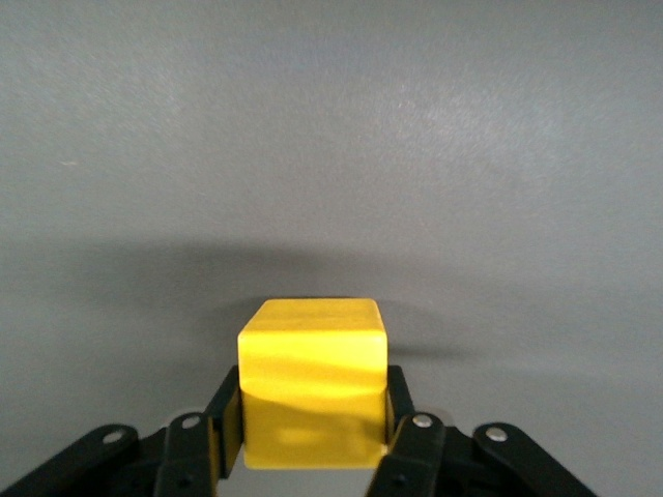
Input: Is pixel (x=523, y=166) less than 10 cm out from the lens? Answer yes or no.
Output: no
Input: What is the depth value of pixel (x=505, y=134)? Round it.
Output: That's 19 cm.
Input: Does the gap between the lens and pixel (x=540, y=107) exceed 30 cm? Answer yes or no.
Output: no
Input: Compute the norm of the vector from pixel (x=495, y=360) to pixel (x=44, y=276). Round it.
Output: roughly 23 cm
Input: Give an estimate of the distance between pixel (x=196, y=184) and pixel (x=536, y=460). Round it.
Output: That's roughly 17 cm.
